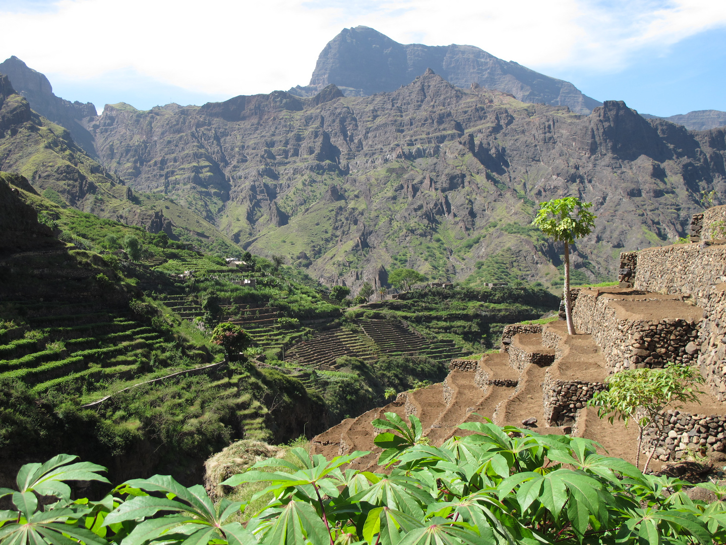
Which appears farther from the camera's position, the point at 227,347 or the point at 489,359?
the point at 227,347

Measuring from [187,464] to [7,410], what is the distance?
9015 millimetres

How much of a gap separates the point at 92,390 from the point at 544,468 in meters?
27.2

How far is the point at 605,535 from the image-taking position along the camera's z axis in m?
2.37

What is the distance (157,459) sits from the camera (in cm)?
2220

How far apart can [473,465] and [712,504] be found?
5.55 feet

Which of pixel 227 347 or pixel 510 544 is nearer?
pixel 510 544

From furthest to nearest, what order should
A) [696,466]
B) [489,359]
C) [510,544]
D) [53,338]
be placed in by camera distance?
[53,338]
[489,359]
[696,466]
[510,544]

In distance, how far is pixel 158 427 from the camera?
2320 centimetres

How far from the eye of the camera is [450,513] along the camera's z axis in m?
2.18

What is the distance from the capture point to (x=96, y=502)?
2.17 metres

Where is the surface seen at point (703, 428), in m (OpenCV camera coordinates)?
(5.72, 2.62, 7.05)

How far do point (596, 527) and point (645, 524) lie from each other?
10.7 inches

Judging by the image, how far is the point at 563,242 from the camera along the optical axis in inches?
639

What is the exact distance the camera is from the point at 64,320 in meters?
27.6

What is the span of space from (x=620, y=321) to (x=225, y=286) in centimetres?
5300

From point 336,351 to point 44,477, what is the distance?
5968 cm

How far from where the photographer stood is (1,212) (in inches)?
1168

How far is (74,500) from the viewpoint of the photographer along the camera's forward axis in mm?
2314

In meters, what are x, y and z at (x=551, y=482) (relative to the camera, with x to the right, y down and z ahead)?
(0.96, 1.07, 2.13)

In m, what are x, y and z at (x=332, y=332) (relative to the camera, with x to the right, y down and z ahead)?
(-4.92, 9.63, 67.69)

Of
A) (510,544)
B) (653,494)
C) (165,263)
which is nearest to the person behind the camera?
(510,544)

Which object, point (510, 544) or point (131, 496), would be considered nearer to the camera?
point (510, 544)
